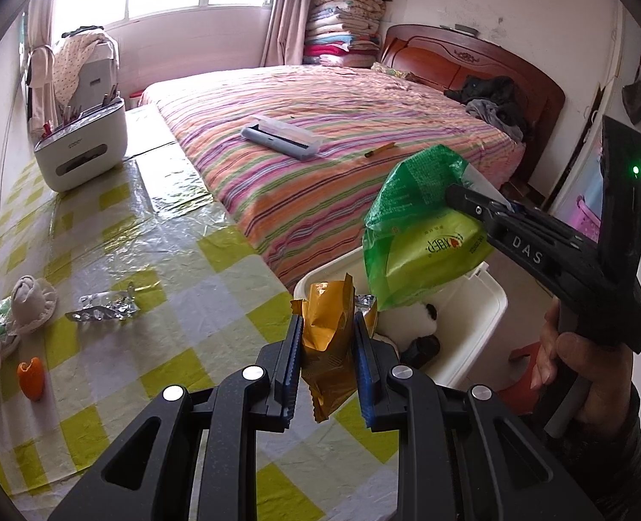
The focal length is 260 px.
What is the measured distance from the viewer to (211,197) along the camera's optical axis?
334mm

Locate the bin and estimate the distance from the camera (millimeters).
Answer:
(489,296), 281 millimeters

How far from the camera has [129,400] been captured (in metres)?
0.148

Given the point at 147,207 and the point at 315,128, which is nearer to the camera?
the point at 147,207

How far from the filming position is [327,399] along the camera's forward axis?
9.8cm

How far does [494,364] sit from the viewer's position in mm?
706

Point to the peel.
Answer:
(31,377)

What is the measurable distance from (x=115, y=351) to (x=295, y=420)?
0.563 ft

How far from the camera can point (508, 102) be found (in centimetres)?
112.6

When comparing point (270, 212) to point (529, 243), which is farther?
point (270, 212)

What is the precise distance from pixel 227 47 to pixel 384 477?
3.079 meters

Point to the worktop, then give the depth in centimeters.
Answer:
[109,235], 26.2 centimeters

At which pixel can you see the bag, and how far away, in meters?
(421, 235), 0.163 meters

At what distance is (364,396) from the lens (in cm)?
7.0

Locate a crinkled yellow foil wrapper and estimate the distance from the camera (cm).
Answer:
(327, 321), 10.2 cm

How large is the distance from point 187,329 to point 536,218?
269 millimetres

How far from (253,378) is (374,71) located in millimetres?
2288

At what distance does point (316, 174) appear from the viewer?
38.9 centimetres

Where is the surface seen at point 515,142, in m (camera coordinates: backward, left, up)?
(-1.066, -1.099, 0.668)

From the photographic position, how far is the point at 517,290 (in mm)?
959

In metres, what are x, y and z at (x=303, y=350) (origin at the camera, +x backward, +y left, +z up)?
(-0.096, 0.007, -0.034)

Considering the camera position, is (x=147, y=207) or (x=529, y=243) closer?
(x=529, y=243)

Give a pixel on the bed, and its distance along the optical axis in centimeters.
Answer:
(345, 121), 57.9 centimeters
